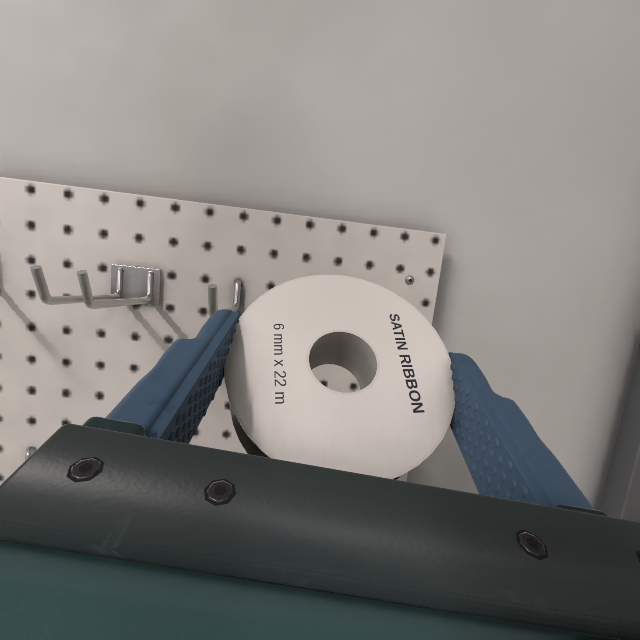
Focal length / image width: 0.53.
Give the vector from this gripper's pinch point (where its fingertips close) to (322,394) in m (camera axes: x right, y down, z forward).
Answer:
(-0.008, 0.013, -0.023)

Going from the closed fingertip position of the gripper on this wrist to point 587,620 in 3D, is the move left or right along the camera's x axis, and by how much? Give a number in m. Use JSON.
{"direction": "right", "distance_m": 0.027}

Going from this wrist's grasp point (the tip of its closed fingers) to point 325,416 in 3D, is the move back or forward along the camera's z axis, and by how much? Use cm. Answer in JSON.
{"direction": "back", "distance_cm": 2.8}

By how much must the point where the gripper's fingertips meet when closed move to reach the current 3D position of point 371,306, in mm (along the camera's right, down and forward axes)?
(14, -20, 4)

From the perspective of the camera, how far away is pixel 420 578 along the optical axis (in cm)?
4.9

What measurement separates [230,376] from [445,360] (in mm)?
85

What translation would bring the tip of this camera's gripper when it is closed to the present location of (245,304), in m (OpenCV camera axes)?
(-0.068, -0.026, 0.130)

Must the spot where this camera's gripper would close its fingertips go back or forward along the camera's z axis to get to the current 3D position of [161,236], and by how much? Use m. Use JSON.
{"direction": "forward", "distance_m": 0.117}

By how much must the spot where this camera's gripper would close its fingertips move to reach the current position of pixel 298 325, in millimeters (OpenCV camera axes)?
(-18, -11, -7)

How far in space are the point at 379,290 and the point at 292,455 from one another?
0.271 feet

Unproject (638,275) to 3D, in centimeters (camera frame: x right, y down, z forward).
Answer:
(29.5, -4.1, 32.9)

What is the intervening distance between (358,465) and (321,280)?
0.263 feet

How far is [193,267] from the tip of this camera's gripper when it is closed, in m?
0.171

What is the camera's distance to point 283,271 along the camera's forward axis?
28.0 cm

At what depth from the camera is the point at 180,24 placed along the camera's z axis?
0.269 m

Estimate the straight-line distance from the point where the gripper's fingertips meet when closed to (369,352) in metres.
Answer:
0.013

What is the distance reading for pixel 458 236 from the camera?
31.1 centimetres

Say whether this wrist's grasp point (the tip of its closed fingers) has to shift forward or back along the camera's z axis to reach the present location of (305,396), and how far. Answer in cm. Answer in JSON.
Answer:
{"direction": "back", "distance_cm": 2.4}

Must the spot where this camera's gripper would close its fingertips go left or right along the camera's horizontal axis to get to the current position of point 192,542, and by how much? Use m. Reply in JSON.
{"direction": "left", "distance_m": 0.026}

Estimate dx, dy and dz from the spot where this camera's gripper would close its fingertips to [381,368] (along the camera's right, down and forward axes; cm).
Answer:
(1.5, 0.5, -1.3)
